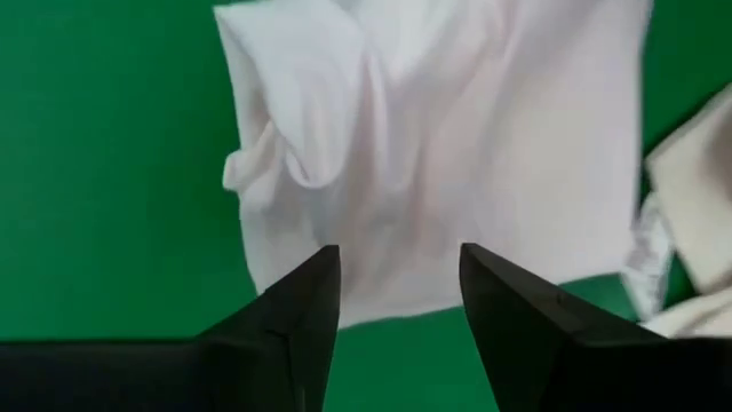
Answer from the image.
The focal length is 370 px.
[request] Which one is closer to the lens, the cloth at (458, 150) or the point at (486, 290), in this image? Format: JSON
[reply] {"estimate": "point at (486, 290)"}
[request] Give me the range from the camera to the point at (237, 107). In millimetres, please. Format: JSON
[reply] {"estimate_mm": 114}
[request] In this picture, how far from the camera is the point at (261, 23)? In millimetres, please. Format: JSON
[reply] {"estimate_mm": 110}
[request] Distance from the point at (243, 60) to the cloth at (458, 150)? In millimetres, please. Format: JSON
[reply] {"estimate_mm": 79}
[request] need distance the point at (486, 290) to the point at (49, 71)
In millimetres, please. Format: JSON
[reply] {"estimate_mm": 130}
[request] Depth reading at the point at (280, 143)? In millimetres, please. Format: JSON
[reply] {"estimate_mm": 117}
